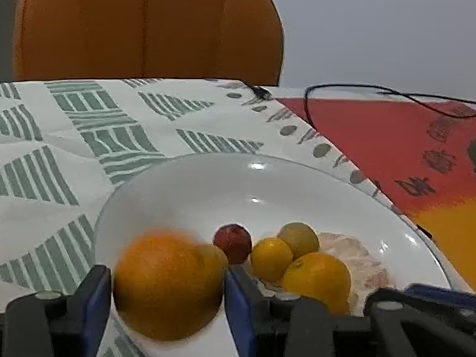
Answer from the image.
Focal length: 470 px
Question: Dragging the mouse pointer from the small round brown fruit near (238, 243) to the large orange near (165, 290) in this image, which way would it move, left or right?
Answer: left

Question: Using a depth slice that isolates whichever of the small yellow fruit near (318, 277) and the large orange near (165, 290) is nearer, would the slice exclude the large orange near (165, 290)?
Answer: no

Question: Suppose the picture is reflected across a vertical line. Would the small round brown fruit near (238, 243) then sit to the right or left of the large orange near (165, 290)?
Answer: left

Question: Would the large orange near (165, 290) take up more of the picture if it were relocated to the small round brown fruit near (238, 243)'s position?
Answer: no

